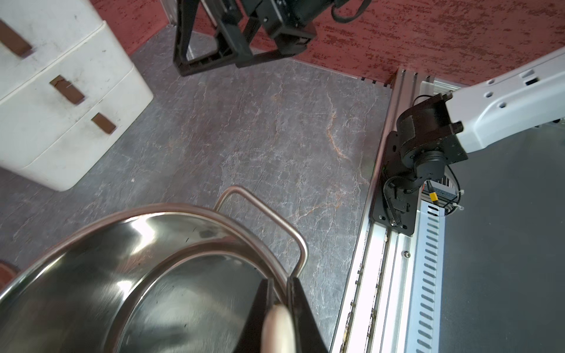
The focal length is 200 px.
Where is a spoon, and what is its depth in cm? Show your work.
Position in the image: (277, 326)
Endpoints: (262, 328), (294, 328)
Span in the image = 294 - 262 = 32 px
Real span ≈ 1.1 cm
Distance = focal length · real span / span in the image = 200 · 1.1 / 32 = 6.9 cm
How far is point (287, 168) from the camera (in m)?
0.398
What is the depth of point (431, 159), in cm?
25.1
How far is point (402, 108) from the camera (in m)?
0.466
